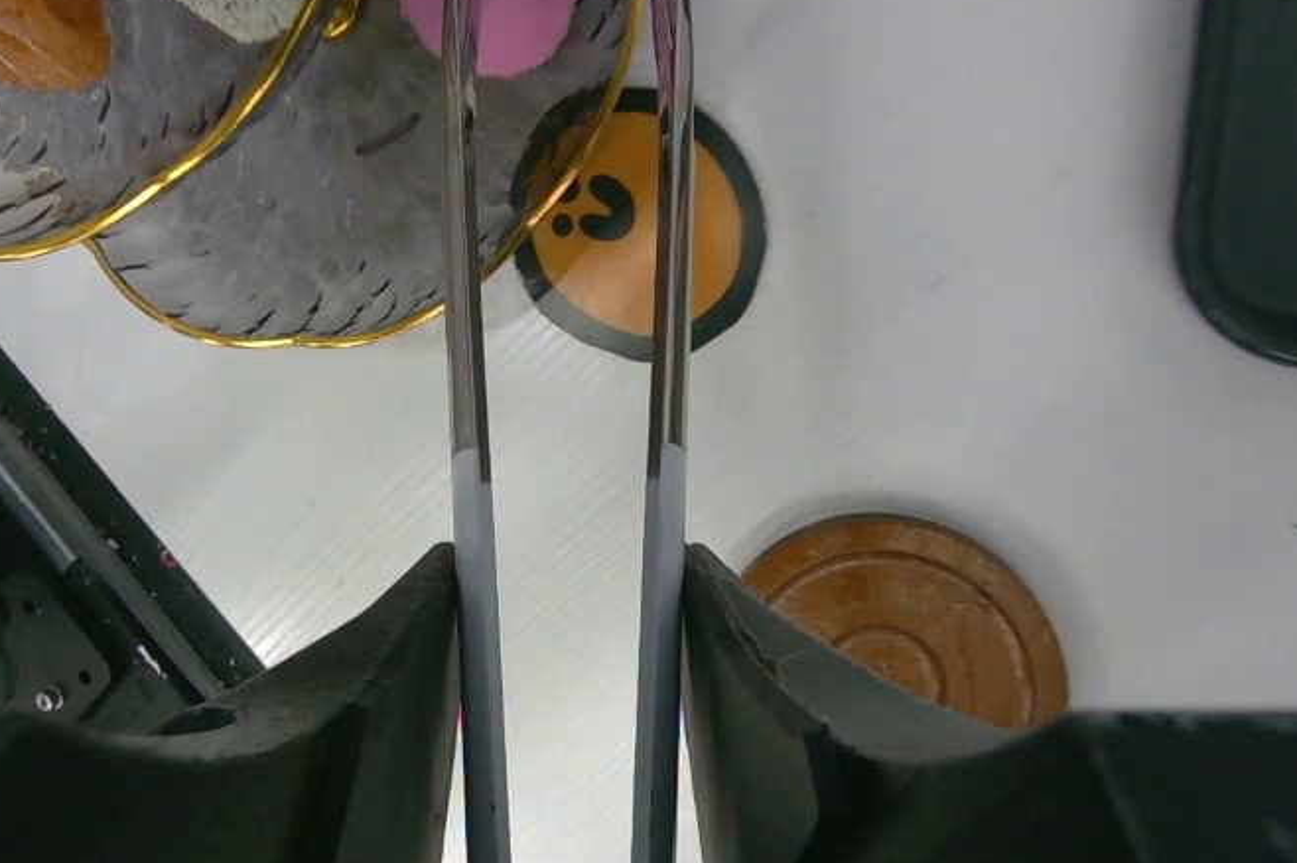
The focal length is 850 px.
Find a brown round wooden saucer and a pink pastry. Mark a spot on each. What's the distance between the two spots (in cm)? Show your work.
Brown round wooden saucer: at (882, 582), depth ~ 26.4 cm
Pink pastry: at (511, 30), depth ~ 24.6 cm
Offset in the image plane ~ 19.8 cm
Depth offset = 26.4 - 24.6 = 1.8 cm
Total distance = sqrt(offset in the image plane**2 + depth offset**2) = sqrt(19.8**2 + 1.8**2) = 19.9 cm
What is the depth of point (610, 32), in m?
0.266
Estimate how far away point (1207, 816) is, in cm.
3.2
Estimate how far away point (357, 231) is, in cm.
30.2
